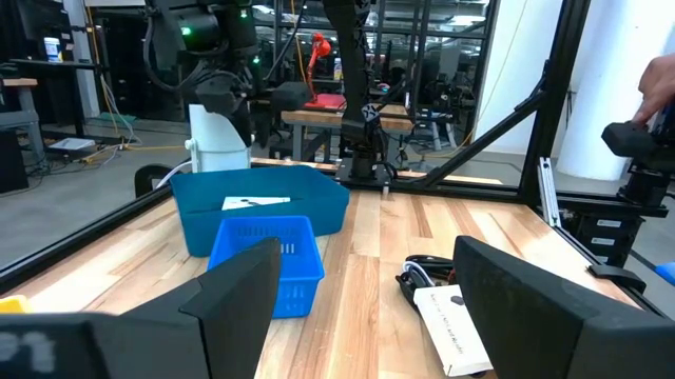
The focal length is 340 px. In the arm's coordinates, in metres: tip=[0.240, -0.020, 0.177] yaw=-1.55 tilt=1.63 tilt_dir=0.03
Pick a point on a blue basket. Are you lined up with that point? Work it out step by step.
Blue basket: pixel (243, 231)
Going straight down, the gripper lands: below the image
Offset right in the image: about -0.129 m
Offset up in the image: about 0.320 m
Image right, in the arm's axes = (cos(yaw), sin(yaw)) = (cos(-1.55), sin(-1.55)) = (0.021, -1.000)
Image up, in the arm's axes = (-sin(yaw), cos(yaw)) = (1.000, 0.021)
Move = offset right * image right + offset up * image up = -0.129 * (0.021, -1.000) + 0.320 * (1.000, 0.021) = (0.317, 0.136) m
Target = tip + move = (0.240, -0.020) + (0.317, 0.136) = (0.557, 0.116) m
Distance to move = sqrt(0.317^2 + 0.136^2) = 0.345 m
Lined up (within 0.02 m)? 0.345 >= 0.02, so no
